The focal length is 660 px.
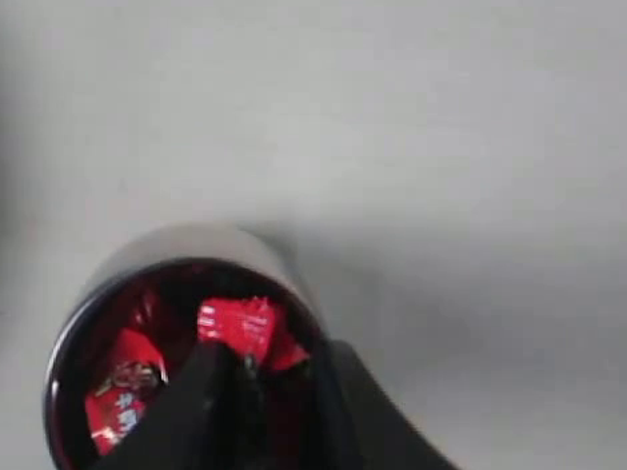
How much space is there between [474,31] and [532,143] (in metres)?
0.04

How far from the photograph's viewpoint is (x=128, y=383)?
0.14 meters

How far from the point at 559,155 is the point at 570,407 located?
0.09m

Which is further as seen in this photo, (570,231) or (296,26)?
(570,231)

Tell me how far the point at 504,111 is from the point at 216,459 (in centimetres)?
18.1

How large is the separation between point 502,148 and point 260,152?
3.39 inches

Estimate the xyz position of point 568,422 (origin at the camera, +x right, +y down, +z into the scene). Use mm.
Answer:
(93, 69, 252)

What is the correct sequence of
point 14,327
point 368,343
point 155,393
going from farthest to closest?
1. point 368,343
2. point 14,327
3. point 155,393

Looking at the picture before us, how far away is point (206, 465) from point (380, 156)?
161mm

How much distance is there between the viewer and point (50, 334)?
0.22 m

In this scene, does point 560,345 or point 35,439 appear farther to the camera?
point 560,345

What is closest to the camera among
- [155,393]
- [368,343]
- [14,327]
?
[155,393]

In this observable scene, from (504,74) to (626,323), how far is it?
10.2 cm

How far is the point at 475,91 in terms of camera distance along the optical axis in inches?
9.22

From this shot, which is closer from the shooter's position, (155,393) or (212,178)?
(155,393)

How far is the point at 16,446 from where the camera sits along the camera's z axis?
0.717ft

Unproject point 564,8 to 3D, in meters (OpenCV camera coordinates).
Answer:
(0.088, -0.080, 0.237)

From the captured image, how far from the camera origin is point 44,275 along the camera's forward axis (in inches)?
8.46

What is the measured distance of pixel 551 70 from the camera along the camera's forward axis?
0.782 ft

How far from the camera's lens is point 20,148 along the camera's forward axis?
0.21 meters

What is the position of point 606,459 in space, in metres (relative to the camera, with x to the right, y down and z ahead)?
(0.108, 0.083, 0.256)

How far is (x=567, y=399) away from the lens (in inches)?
9.88

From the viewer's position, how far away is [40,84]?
0.686 ft
